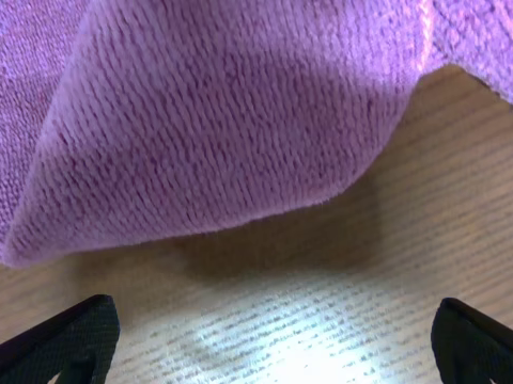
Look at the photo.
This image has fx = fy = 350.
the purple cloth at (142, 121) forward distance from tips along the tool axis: 0.6 cm
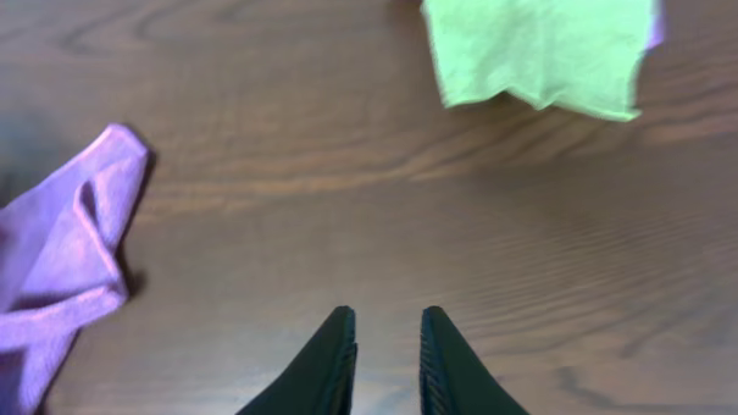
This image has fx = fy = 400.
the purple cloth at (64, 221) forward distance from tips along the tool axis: 25.9 cm
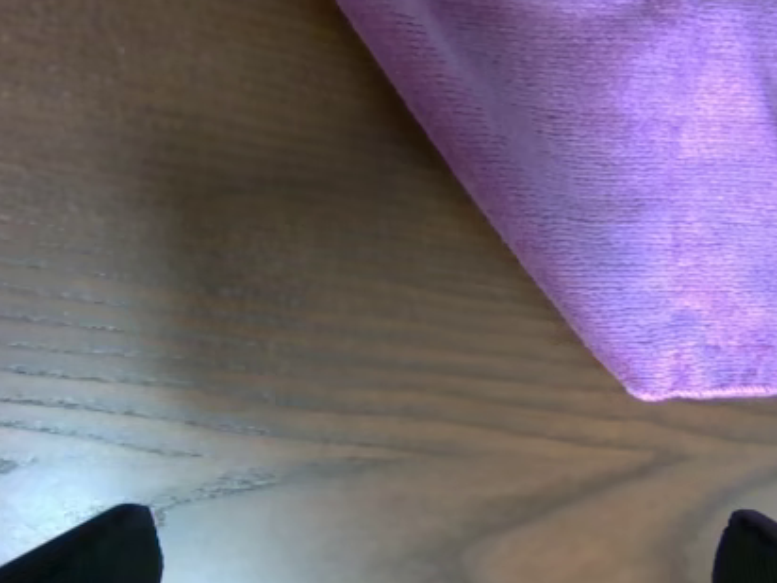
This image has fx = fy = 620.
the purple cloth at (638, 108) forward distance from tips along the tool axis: 14.2 cm
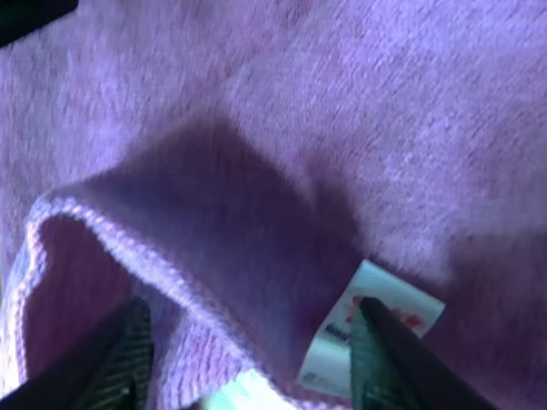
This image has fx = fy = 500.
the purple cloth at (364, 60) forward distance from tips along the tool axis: 3.2 cm
